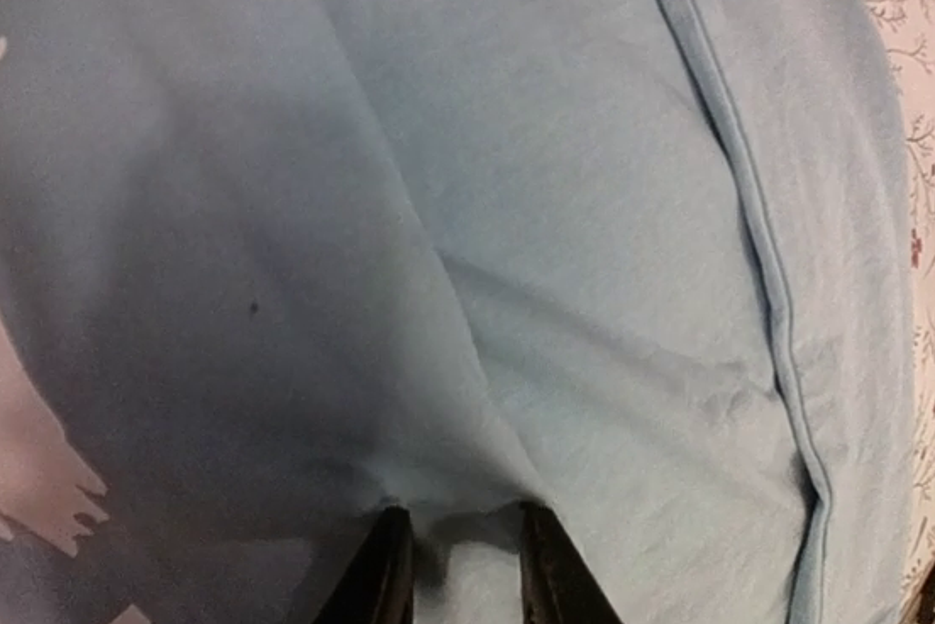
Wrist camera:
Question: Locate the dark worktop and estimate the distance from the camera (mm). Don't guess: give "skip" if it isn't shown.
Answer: skip

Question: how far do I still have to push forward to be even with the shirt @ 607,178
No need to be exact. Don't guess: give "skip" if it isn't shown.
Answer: Approx. 48 millimeters.

